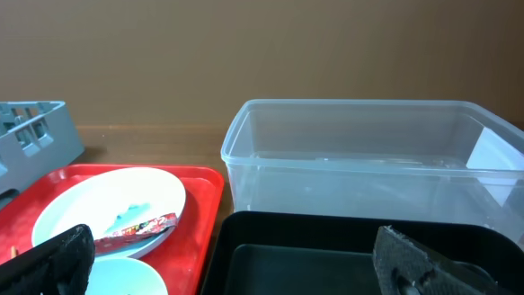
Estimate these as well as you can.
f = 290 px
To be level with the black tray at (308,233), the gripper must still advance 17.0 cm.
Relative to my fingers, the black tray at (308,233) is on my right.
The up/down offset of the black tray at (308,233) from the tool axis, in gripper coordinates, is 15.9 cm down.
